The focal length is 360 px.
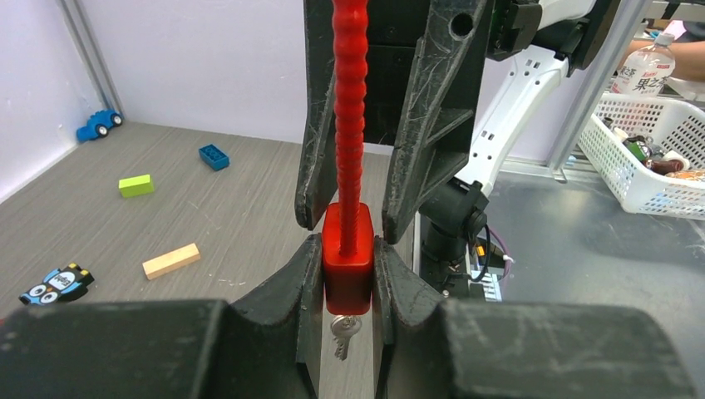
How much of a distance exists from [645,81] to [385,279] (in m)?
1.01

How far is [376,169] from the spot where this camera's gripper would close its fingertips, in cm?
59.7

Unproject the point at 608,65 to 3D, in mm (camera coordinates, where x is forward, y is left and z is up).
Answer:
(627, -453, 239)

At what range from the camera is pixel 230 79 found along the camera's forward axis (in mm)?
764

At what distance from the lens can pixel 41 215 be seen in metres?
0.59

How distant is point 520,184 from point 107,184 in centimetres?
79.6

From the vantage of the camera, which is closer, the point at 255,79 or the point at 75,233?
the point at 75,233

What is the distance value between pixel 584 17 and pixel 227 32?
0.60m

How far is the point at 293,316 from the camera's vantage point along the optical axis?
7.5 cm

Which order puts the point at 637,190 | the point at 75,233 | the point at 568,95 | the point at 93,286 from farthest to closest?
the point at 568,95
the point at 637,190
the point at 75,233
the point at 93,286

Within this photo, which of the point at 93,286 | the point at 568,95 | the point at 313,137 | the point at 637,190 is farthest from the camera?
the point at 568,95

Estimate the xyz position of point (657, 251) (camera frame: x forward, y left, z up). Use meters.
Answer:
(0.599, -0.514, -0.086)

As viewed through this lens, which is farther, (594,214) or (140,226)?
(594,214)

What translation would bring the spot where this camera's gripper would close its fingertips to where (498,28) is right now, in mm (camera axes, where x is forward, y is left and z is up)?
(98, -104, 137)

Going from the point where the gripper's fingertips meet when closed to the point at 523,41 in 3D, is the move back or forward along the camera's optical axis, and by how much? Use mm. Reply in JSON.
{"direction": "forward", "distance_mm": 121}

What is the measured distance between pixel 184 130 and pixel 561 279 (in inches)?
31.64

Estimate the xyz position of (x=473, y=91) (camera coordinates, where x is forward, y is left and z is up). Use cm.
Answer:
(16.0, -5.4, 4.8)

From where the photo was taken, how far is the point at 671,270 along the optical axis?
1.868 feet

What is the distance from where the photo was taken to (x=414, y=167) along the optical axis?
0.403 ft

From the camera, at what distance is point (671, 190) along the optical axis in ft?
1.97

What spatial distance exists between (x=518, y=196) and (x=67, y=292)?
2.439ft

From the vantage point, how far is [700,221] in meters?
0.66

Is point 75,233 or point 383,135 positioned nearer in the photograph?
point 383,135

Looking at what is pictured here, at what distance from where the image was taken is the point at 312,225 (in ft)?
0.43

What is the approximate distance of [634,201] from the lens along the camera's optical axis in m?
0.65

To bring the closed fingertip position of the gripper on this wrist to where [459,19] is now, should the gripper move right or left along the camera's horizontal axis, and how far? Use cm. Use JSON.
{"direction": "right", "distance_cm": 4.2}

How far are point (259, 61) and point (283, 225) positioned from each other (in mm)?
355
